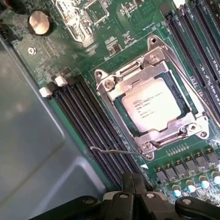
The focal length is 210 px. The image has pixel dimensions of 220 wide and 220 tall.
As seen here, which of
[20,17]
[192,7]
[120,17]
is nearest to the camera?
[192,7]

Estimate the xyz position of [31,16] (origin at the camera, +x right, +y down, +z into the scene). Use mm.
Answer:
(-70, -84, 194)

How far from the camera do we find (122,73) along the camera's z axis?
18.6 cm

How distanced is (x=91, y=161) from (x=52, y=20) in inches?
5.71

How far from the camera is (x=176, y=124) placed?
0.614 ft

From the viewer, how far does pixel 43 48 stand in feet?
0.675

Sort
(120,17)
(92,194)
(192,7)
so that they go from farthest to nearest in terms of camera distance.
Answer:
(92,194) > (120,17) > (192,7)

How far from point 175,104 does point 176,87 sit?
1.4cm

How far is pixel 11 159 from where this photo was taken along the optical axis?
157 mm

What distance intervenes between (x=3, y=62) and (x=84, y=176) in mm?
136

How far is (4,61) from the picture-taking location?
0.649ft

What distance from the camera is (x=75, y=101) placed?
0.213 metres

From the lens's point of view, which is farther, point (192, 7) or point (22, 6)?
point (22, 6)

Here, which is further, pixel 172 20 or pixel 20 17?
pixel 20 17

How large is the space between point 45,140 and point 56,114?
0.115ft

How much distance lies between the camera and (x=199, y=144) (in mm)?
195

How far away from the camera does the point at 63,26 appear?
194 mm

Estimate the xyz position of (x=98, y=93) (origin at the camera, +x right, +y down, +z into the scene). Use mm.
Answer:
(-11, -15, 202)

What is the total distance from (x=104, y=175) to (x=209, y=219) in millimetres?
160

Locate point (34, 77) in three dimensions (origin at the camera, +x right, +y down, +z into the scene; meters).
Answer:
(-0.076, -0.033, 0.218)

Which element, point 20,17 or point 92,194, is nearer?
point 20,17

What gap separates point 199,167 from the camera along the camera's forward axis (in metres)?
0.202

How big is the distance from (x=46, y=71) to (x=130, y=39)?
0.289ft
